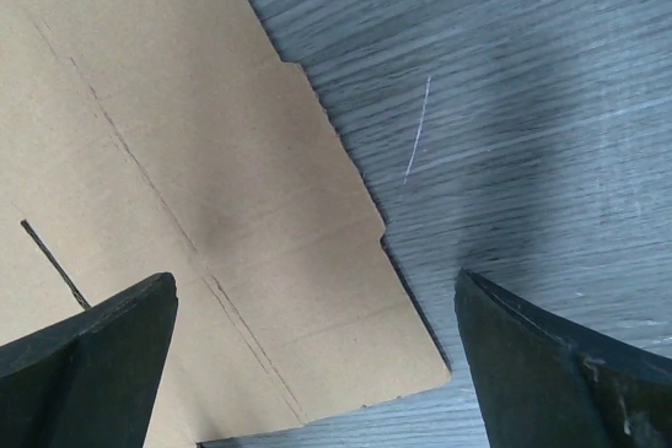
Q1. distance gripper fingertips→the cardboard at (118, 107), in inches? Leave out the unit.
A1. 3.3

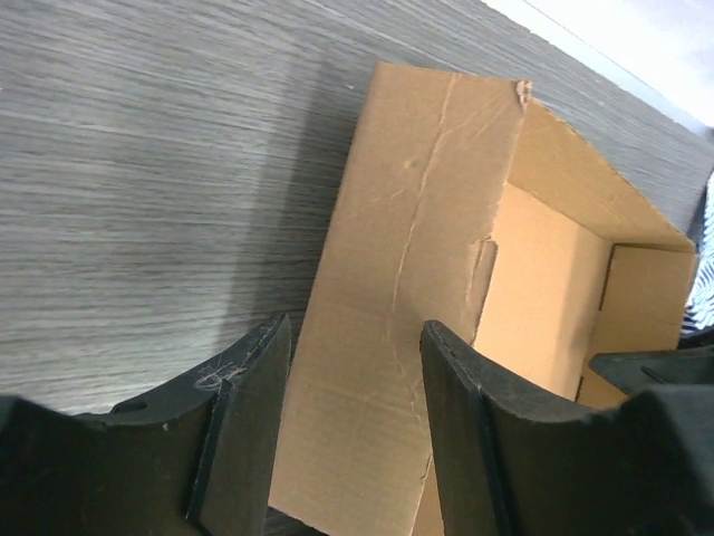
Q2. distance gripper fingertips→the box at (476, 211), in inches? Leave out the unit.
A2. 2.4

